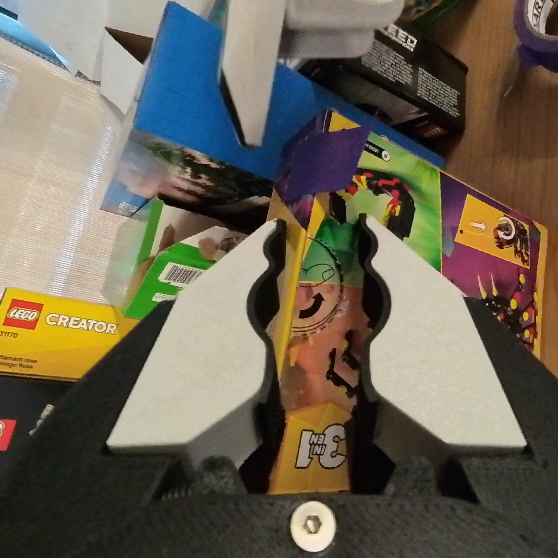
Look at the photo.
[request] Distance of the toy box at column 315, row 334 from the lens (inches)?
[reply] 5.4 inches.
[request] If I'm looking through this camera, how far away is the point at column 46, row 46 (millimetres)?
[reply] 592 millimetres.
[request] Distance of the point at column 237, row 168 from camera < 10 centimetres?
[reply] No.
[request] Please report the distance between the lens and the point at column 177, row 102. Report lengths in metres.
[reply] 0.205 metres.
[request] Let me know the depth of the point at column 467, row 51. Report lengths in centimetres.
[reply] 30.1 centimetres.
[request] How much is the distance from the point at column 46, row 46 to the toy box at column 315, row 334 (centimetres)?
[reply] 67.7 centimetres.
